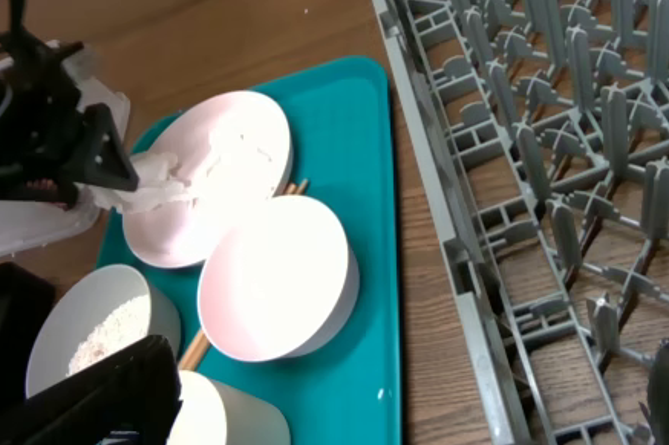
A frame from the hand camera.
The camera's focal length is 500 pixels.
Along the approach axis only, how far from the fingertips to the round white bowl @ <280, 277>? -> about 24.3 cm
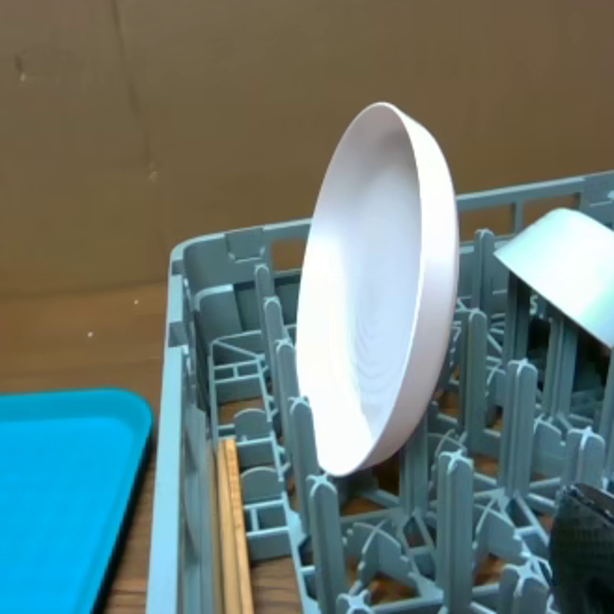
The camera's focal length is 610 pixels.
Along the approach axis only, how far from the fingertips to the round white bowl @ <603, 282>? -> about 21.2 cm
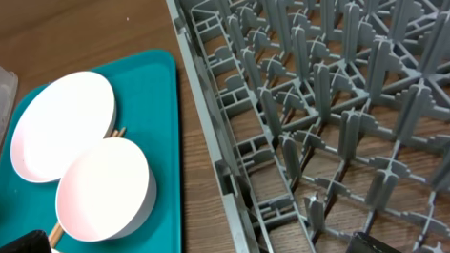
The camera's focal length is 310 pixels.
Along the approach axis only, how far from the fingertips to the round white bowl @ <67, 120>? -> about 37.4 cm
